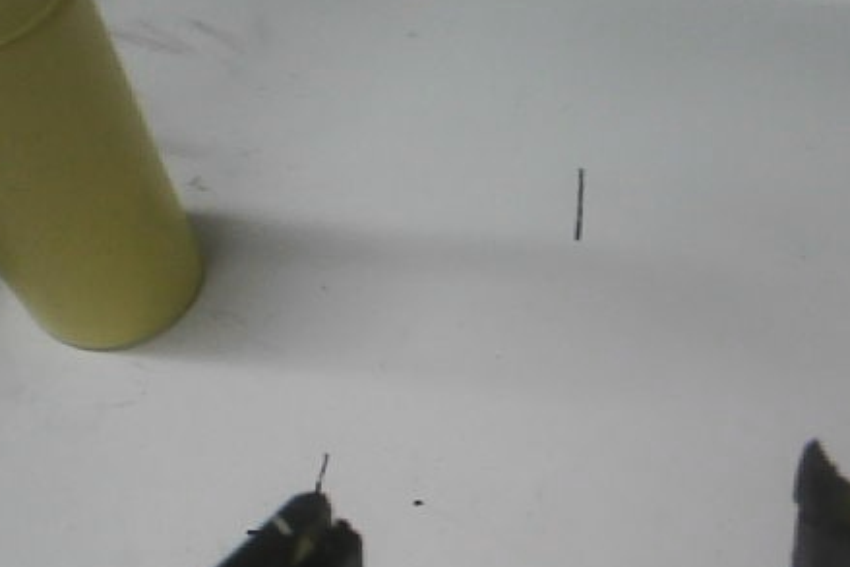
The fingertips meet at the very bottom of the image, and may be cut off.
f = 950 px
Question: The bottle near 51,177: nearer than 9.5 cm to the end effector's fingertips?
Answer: no

